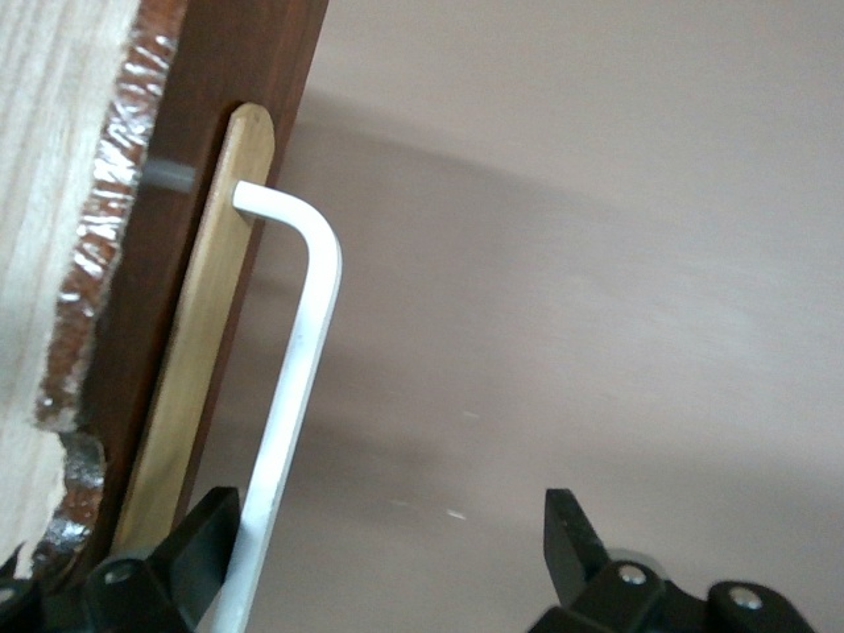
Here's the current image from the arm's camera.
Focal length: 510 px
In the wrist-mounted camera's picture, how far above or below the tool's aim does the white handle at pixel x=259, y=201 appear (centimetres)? You need 9.6 cm up.
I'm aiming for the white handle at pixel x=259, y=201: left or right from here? Going by the photo, left.
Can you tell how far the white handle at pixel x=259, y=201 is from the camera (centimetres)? That's 13.1 cm.
